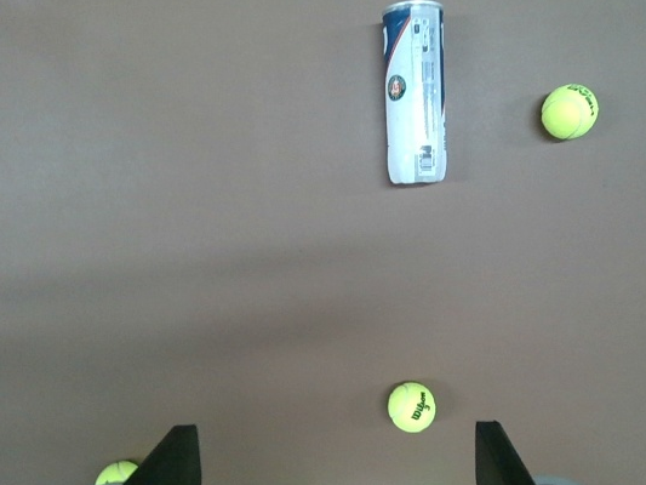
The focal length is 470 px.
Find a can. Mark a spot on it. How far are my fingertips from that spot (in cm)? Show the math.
Where the fingertips would meet: at (338, 429), depth: about 16.4 cm
Can: at (412, 23), depth: about 54.5 cm
Ahead = object depth - fingertip depth = 54.5 - 16.4 = 38.1 cm
Right of the fingertips: about 6.2 cm
Down from the fingertips: about -33.4 cm
Straight-line distance = sqrt(ahead^2 + right^2 + down^2) = sqrt(38.1^2 + 6.2^2 + (-33.4)^2) = 51.0 cm
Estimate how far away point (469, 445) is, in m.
0.72
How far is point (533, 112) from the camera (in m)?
0.63
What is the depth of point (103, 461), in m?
0.74
